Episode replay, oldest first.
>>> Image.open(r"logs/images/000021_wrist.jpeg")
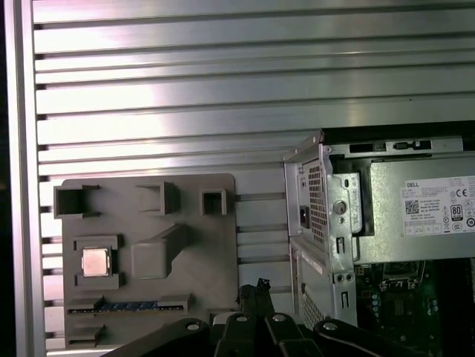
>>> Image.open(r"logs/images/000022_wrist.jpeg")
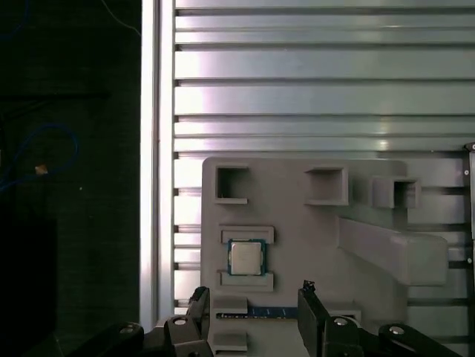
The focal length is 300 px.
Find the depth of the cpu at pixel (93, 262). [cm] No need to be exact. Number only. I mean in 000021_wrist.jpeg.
36
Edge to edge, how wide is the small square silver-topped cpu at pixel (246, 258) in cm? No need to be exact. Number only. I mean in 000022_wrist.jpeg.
4
